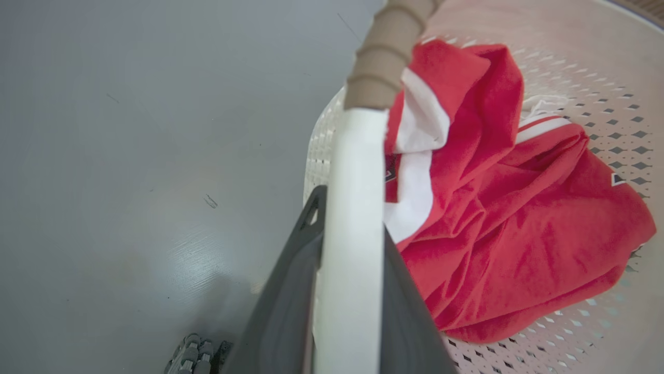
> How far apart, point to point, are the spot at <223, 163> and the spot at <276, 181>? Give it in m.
0.09
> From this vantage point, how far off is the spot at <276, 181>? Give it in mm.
419
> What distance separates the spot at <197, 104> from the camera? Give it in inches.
15
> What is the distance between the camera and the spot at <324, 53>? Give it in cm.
40
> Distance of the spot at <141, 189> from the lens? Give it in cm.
36
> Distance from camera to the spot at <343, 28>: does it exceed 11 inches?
Yes
